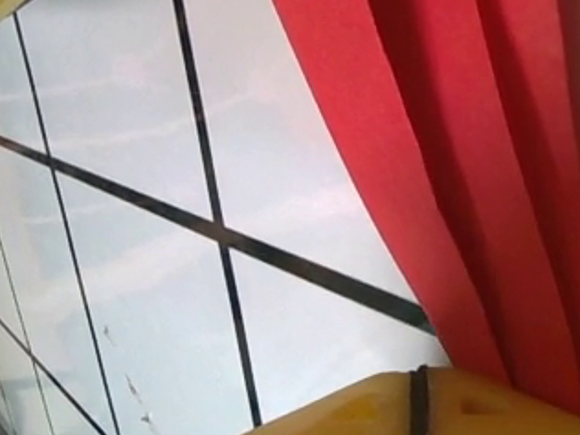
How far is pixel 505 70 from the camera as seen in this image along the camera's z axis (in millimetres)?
69

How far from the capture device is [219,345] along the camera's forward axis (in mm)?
158

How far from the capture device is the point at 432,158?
0.082m

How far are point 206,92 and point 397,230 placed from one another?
2.03 inches

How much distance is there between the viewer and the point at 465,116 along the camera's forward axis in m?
0.075

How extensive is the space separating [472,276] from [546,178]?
0.017 meters

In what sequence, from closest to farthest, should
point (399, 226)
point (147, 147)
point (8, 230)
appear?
1. point (399, 226)
2. point (147, 147)
3. point (8, 230)

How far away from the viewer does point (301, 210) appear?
114 millimetres

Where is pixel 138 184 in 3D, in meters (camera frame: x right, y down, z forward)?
(-0.033, -0.008, 0.169)

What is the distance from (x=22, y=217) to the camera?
0.271 meters

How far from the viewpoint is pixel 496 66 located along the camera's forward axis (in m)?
0.069

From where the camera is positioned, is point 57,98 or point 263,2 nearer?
point 263,2

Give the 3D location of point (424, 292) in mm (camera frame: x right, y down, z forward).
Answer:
(17, 9, 91)

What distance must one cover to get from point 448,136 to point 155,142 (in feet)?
0.287

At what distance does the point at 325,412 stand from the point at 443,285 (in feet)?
0.066

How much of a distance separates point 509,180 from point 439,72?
1.4 cm

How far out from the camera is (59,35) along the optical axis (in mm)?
181

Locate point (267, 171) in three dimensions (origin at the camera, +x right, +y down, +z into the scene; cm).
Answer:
(-0.3, -0.8, 11.9)

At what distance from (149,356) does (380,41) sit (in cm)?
14.0

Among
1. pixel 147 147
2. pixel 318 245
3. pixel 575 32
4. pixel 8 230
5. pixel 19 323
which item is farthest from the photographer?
pixel 19 323

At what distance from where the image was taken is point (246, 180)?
0.125 m

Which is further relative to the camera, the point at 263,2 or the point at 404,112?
the point at 263,2

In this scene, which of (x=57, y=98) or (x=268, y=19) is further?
(x=57, y=98)
